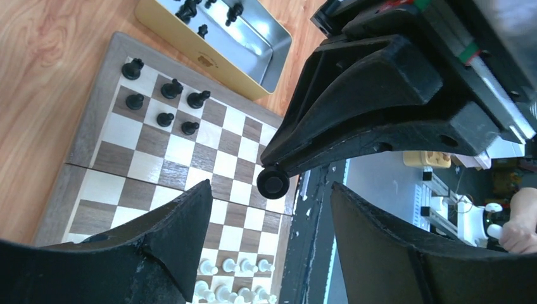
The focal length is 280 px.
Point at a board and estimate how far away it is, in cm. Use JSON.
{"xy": [135, 163], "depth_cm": 27.7}
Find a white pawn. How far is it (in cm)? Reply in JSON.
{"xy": [265, 266], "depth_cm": 36.1}
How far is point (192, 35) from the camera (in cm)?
31.1
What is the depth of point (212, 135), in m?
0.34
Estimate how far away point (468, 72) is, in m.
0.09
